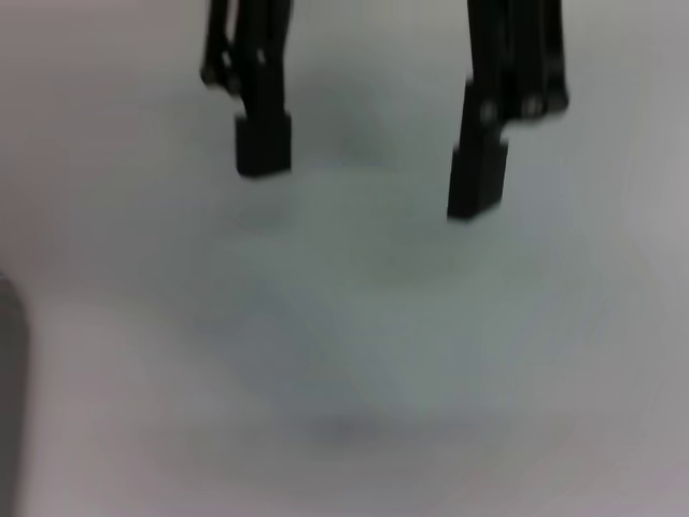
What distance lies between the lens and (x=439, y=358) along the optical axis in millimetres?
233

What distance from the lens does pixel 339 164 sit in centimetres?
26.4

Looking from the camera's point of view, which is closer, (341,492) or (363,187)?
(341,492)

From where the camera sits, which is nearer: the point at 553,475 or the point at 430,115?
the point at 553,475

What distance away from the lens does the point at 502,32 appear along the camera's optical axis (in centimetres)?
15.7

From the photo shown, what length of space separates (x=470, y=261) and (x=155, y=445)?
5.16 inches

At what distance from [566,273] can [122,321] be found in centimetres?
16.6

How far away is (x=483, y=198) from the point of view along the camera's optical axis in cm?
17.6

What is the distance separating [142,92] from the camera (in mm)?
285

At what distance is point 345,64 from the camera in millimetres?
280

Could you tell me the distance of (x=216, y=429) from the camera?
0.231 m

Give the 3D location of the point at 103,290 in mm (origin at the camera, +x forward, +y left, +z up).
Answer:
(254, 90, -11)

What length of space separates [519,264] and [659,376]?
0.195 ft

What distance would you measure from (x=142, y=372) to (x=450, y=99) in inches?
6.35

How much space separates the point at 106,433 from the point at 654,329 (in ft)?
0.641

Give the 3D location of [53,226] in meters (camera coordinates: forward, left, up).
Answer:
(0.265, 0.114, 0.014)

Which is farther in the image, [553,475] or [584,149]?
[584,149]

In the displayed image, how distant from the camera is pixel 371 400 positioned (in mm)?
230

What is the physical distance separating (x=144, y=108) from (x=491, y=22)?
173mm

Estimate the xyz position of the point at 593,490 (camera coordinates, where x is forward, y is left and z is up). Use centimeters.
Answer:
(21.4, -8.3, -7.4)

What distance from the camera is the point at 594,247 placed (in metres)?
0.242
